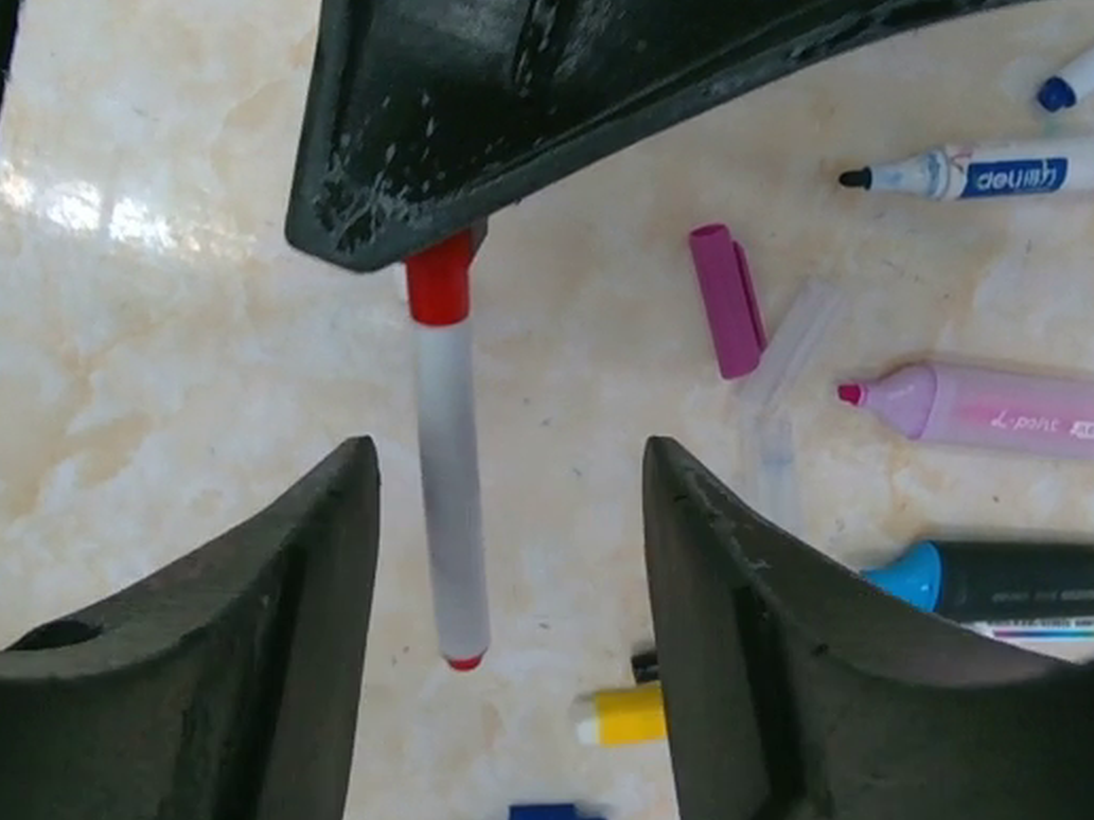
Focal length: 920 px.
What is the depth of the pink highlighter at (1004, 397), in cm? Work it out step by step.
Actual span ≈ 2.3 cm
Opposite edges: (999, 448), (1008, 370)
Apparent span = √((1008 - 999)² + (448 - 370)²) = 79 px
Depth = focal length · actual span / apparent span = 920 · 2.3 / 79 = 26.8 cm
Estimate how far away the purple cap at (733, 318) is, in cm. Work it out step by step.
Actual span ≈ 4.3 cm
Opposite edges: (711, 226), (747, 374)
Apparent span = √((747 - 711)² + (374 - 226)²) = 152 px
Depth = focal length · actual span / apparent span = 920 · 4.3 / 152 = 26.0 cm
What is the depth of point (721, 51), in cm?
9.5
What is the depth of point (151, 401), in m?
0.249
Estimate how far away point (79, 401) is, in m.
0.247
